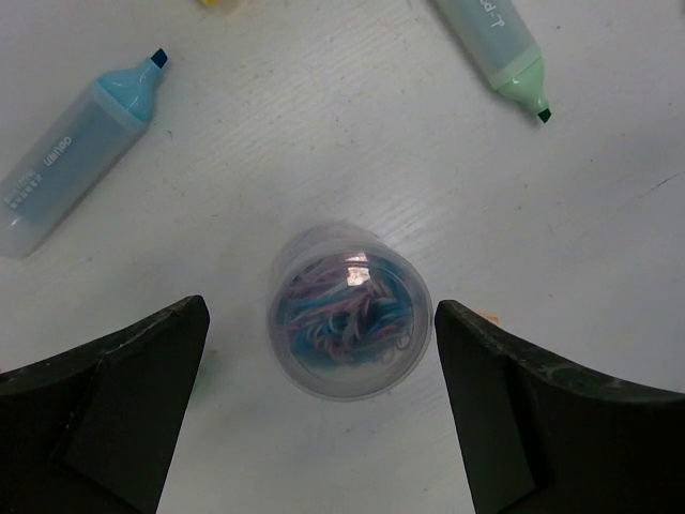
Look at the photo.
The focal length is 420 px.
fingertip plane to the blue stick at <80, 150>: 5.2 centimeters.
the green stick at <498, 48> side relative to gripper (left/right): Right.
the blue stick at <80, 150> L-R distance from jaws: 9.3 centimeters left.
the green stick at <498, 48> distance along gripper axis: 9.5 centimeters.
